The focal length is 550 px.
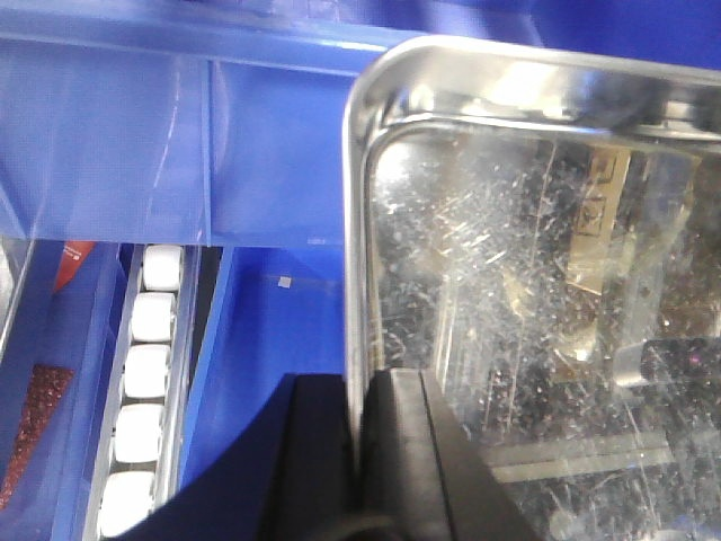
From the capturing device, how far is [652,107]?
188 millimetres

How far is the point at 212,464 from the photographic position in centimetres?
8.2

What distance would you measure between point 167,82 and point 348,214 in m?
0.15

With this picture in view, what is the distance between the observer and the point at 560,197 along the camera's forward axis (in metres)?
0.19

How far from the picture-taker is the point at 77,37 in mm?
208

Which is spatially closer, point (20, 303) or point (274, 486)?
point (274, 486)

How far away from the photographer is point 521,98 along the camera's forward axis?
0.18m

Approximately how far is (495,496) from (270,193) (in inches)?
10.63

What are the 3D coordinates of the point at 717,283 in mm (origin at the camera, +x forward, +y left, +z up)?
(202, -133, -13)

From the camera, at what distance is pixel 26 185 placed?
30.8 centimetres

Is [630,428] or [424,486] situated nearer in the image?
[424,486]

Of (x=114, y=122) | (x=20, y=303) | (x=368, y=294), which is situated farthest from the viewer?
(x=20, y=303)

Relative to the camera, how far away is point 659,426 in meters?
0.18

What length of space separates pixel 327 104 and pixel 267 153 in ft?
0.16

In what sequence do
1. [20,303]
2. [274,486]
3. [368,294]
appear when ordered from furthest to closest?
1. [20,303]
2. [368,294]
3. [274,486]

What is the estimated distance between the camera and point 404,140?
0.595 ft

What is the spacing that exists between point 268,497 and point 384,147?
0.13 meters

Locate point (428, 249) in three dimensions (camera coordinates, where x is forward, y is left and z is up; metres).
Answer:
(0.173, -0.025, -0.001)

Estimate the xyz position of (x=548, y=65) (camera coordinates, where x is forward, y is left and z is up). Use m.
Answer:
(0.165, -0.059, 0.053)

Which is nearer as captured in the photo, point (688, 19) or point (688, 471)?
point (688, 471)

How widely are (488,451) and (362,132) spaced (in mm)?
105

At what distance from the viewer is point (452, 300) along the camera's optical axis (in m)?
0.17

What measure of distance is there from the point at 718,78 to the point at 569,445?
0.12m
